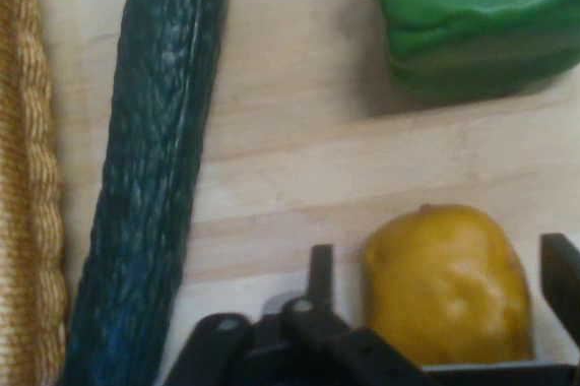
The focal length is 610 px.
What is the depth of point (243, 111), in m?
0.255
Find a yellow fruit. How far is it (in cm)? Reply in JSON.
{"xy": [448, 300], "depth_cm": 17.6}
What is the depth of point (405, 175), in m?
0.240
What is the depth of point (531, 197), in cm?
23.1
